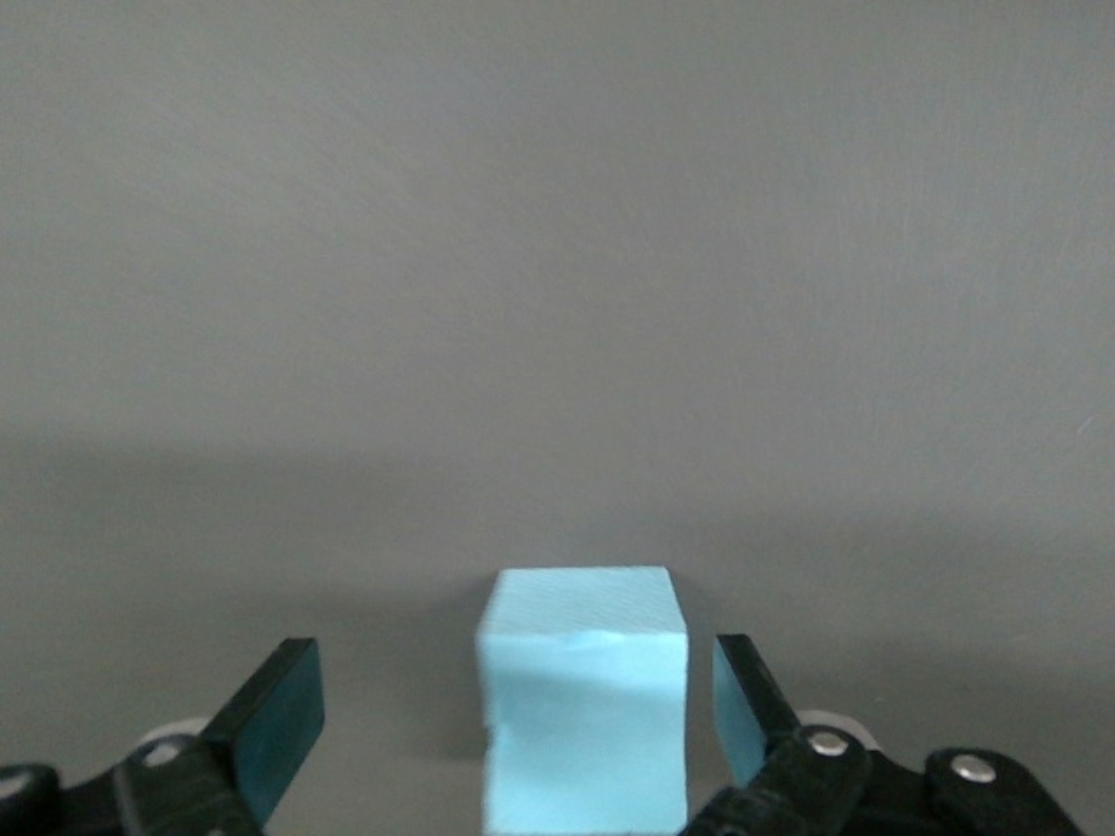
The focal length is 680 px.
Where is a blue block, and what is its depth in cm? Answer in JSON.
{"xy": [575, 695], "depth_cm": 19.9}
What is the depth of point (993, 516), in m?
0.241
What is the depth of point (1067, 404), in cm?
23.6
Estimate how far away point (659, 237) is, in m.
0.234
